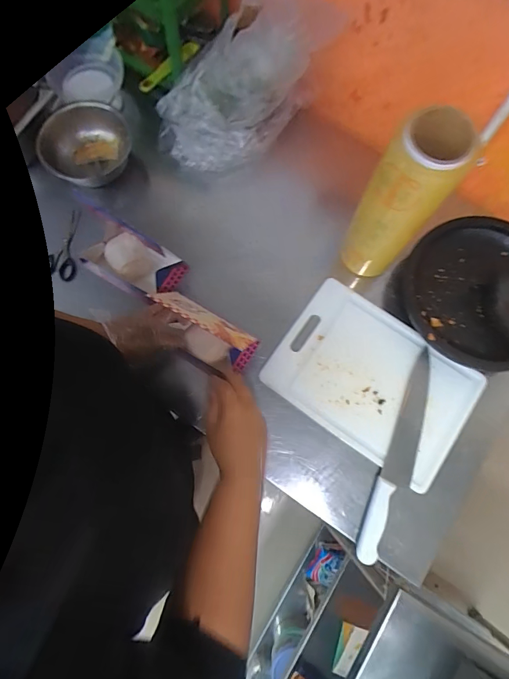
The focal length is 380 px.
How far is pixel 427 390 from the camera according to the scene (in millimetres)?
683

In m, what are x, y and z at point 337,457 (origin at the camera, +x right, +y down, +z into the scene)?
(0.145, 0.207, 0.666)

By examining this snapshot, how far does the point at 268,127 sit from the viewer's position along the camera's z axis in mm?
771

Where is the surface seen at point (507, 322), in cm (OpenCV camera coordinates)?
(44.9, -2.9, 67.4)

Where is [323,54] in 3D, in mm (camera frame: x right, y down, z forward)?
(117, -483, 645)

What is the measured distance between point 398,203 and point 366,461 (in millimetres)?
422

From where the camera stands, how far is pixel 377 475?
2.139 feet

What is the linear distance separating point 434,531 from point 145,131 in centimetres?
99.8

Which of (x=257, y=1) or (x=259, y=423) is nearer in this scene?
(x=259, y=423)

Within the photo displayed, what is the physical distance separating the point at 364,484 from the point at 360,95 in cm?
72.7

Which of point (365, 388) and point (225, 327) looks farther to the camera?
point (365, 388)

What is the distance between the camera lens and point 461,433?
0.671 m

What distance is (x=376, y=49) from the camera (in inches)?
24.88

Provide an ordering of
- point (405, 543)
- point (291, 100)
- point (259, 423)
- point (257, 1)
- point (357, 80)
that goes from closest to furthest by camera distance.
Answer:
point (259, 423) < point (257, 1) < point (405, 543) < point (357, 80) < point (291, 100)

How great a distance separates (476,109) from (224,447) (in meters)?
0.755

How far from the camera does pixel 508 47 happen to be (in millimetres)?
587

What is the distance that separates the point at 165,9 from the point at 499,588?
6.486 feet

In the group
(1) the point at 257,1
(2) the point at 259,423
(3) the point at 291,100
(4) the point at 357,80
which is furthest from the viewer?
(3) the point at 291,100

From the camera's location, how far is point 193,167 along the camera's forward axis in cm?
77.4

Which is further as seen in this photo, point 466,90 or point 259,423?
point 466,90

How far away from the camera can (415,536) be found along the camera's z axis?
63.4 centimetres

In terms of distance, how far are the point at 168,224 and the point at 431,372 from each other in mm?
579

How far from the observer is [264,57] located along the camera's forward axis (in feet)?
2.141
